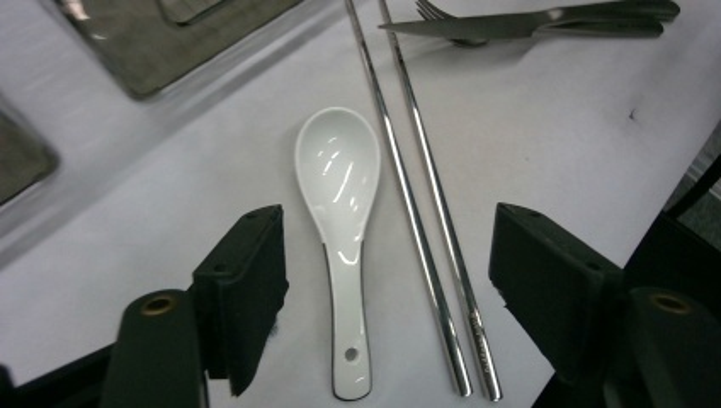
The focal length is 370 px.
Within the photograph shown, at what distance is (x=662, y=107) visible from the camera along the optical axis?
0.243 meters

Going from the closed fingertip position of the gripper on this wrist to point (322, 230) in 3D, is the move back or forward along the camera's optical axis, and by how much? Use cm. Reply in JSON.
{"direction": "forward", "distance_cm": 6.4}

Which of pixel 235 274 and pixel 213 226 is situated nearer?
pixel 235 274

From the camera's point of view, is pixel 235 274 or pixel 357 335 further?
pixel 357 335

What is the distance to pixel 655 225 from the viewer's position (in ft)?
0.698

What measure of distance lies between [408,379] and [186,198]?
13.9 cm

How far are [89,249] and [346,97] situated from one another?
0.495 ft

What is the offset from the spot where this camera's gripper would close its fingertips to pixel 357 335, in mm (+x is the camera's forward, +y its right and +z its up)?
(53, -11, -52)

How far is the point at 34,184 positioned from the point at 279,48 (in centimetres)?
14.4

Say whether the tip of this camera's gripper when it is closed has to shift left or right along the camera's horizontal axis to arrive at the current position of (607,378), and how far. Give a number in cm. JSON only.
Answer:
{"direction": "right", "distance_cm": 3.6}

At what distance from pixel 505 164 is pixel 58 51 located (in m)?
0.258

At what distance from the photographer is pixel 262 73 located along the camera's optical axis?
213 mm

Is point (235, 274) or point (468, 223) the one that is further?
point (468, 223)

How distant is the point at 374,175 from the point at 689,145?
0.211 metres

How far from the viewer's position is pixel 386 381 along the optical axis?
0.553 feet

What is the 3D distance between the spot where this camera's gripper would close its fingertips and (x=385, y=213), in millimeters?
81

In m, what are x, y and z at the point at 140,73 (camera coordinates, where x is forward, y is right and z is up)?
(0.181, -0.109, 0.065)

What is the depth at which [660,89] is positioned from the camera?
248 mm

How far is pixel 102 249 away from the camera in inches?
6.77

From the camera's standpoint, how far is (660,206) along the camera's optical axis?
0.217 m

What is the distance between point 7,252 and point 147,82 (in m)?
0.100

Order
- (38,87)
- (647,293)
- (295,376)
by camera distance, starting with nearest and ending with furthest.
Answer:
(647,293)
(295,376)
(38,87)

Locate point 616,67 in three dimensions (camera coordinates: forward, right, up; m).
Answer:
(0.250, 0.175, 0.094)

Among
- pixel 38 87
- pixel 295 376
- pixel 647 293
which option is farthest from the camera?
pixel 38 87

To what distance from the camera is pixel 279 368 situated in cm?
16.5

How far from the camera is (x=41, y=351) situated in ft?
0.510

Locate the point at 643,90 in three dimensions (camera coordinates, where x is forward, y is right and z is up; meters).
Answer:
(0.246, 0.190, 0.076)
